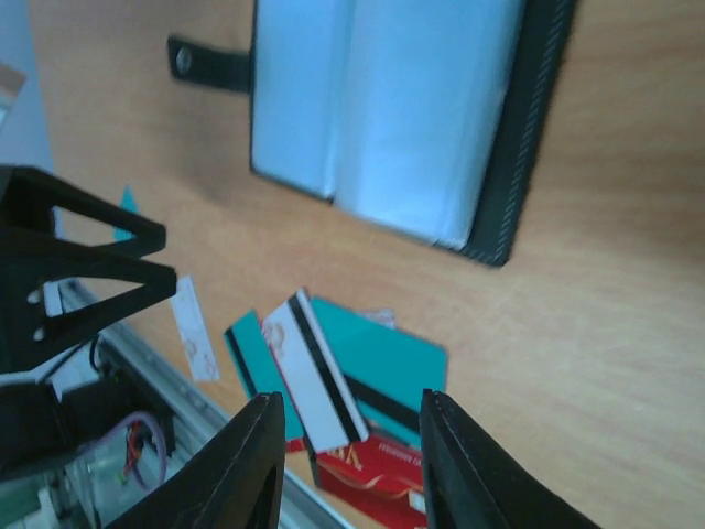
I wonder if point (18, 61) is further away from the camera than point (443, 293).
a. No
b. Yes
b.

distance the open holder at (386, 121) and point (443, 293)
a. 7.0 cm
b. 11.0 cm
a.

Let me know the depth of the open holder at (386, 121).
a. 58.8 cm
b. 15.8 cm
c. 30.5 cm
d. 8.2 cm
b.

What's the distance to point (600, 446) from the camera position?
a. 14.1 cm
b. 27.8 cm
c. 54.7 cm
a.

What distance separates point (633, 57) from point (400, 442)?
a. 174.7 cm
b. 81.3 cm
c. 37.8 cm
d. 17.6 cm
d.

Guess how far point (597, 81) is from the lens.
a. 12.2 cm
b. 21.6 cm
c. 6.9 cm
a.

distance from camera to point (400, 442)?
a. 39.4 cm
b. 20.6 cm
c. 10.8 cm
b.

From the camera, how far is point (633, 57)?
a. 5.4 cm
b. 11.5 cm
b.

